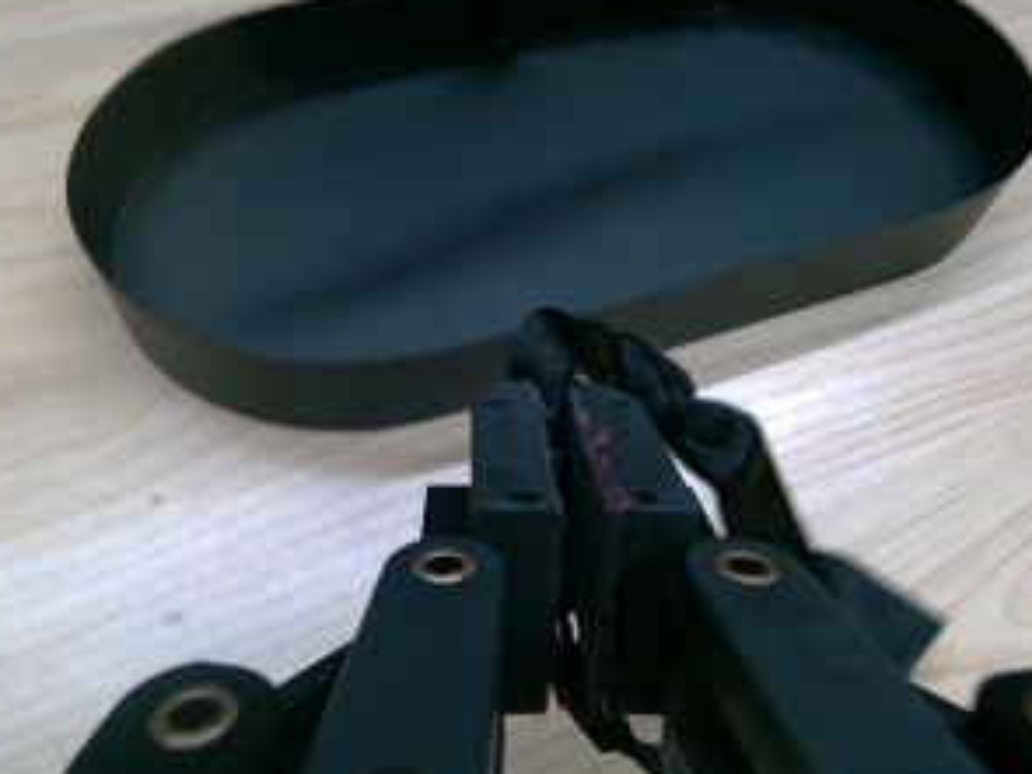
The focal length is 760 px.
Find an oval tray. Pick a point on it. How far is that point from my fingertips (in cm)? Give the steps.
Where the fingertips would meet: pixel (541, 454), depth ≈ 11.4 cm
Oval tray: pixel (397, 166), depth ≈ 24.9 cm
Ahead = object depth − fingertip depth = 24.9 − 11.4 = 13.5 cm
Right of the fingertips ≈ -3.6 cm
Down from the fingertips ≈ -8.5 cm
Total distance = √(ahead² + right² + down²) = √(13.5² + (-3.6)² + (-8.5)²) = 16.4 cm
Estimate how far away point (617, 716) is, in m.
0.08
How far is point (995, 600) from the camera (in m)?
0.17
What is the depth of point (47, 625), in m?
0.16
